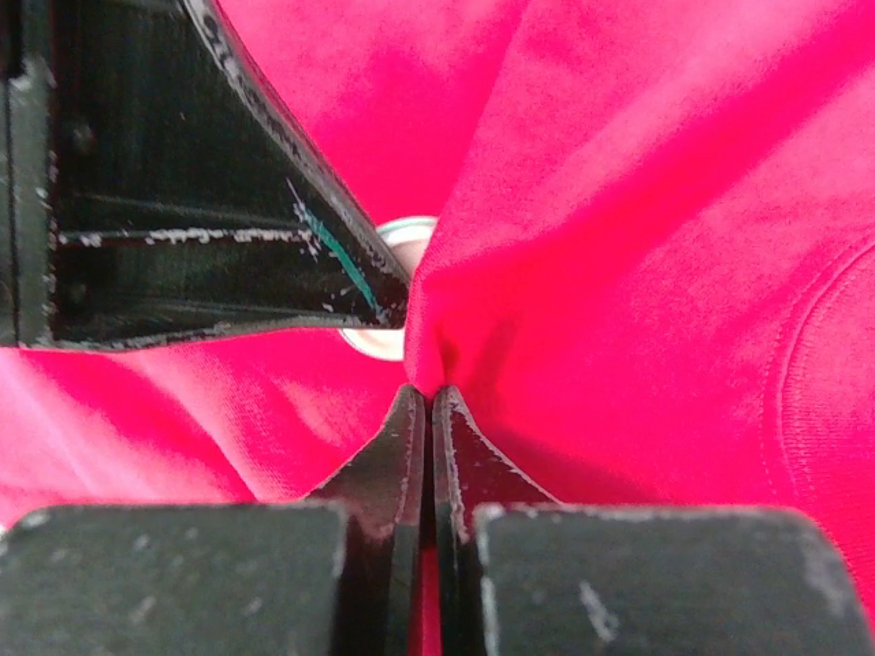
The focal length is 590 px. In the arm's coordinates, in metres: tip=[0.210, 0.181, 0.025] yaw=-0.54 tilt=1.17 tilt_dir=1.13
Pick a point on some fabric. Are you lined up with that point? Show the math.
Fabric: at (715, 174)
Spot straight below the gripper: (438, 401)
Error right in the picture ≈ 0.075 m
Error up in the picture ≈ 0.058 m
Picture right, in the arm's axes = (cos(yaw), sin(yaw)) = (cos(-0.54), sin(-0.54)) = (0.858, -0.514)
Picture up, in the arm's axes = (-sin(yaw), cos(yaw)) = (0.514, 0.858)
Move = error right * picture right + error up * picture up = 0.075 * (0.858, -0.514) + 0.058 * (0.514, 0.858) = (0.094, 0.011) m
New position = tip + move = (0.210, 0.181) + (0.094, 0.011) = (0.304, 0.192) m
Distance to move = sqrt(0.094^2 + 0.011^2) = 0.095 m
Lined up (within 0.02 m)? 0.095 >= 0.02, so no
